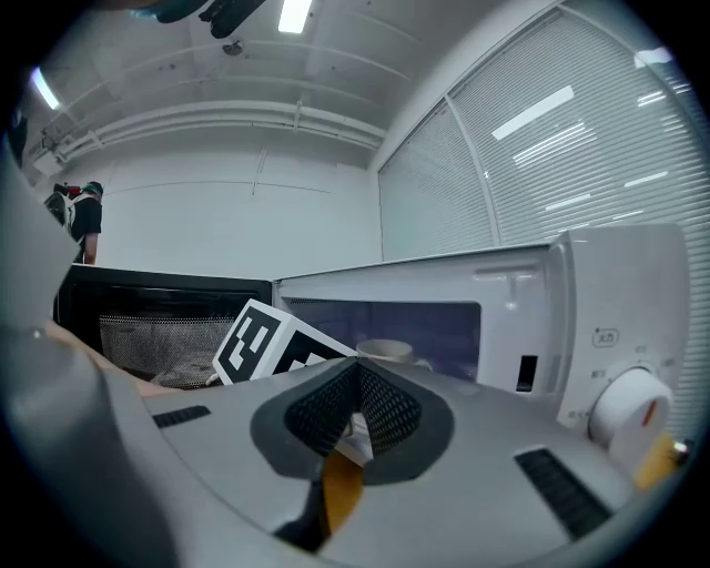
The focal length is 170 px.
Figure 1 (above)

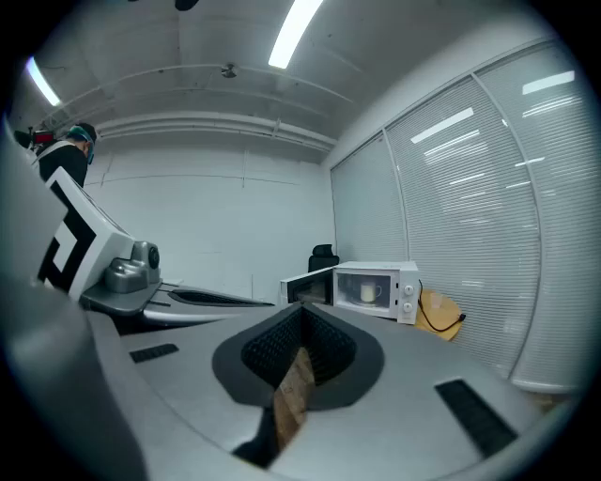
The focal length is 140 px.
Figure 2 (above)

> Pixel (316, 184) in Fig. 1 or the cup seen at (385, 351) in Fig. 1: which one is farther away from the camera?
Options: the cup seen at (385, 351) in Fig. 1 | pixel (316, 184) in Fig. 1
pixel (316, 184) in Fig. 1
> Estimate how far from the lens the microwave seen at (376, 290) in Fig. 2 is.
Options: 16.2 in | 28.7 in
28.7 in
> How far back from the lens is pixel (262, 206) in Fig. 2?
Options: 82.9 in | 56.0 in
82.9 in
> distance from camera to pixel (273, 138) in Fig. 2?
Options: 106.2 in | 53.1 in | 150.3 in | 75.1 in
75.1 in
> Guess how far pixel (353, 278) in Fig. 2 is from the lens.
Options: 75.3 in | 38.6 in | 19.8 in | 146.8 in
38.6 in
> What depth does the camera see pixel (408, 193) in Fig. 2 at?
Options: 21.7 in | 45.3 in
45.3 in
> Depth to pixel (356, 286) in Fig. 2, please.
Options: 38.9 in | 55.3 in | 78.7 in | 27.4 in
38.9 in
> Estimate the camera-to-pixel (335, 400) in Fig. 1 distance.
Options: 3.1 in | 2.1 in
3.1 in
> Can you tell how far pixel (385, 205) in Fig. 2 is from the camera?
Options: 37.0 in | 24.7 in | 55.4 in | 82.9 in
55.4 in
